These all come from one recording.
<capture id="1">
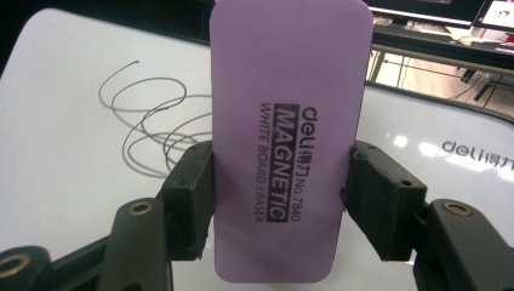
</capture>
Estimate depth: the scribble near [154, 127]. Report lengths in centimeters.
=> 18.1 cm.
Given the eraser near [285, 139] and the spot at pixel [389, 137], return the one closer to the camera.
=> The eraser near [285, 139].
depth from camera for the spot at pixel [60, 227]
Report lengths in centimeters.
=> 19.0 cm.
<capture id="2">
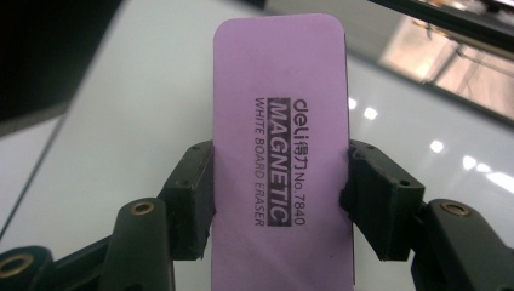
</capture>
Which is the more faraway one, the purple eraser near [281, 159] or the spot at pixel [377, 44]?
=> The spot at pixel [377, 44].
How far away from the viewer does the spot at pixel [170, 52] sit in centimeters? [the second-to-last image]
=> 18.8 cm.
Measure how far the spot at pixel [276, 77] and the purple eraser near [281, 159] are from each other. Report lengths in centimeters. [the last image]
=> 2.8 cm.
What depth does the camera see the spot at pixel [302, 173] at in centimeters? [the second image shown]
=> 8.9 cm.
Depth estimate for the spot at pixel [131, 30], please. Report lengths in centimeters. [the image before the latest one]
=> 20.3 cm.
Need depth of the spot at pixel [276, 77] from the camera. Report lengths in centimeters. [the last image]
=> 9.0 cm.
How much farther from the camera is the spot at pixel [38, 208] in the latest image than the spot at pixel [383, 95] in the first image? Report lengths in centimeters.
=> 3.4 cm.
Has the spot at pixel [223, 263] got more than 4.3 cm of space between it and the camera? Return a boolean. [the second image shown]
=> True
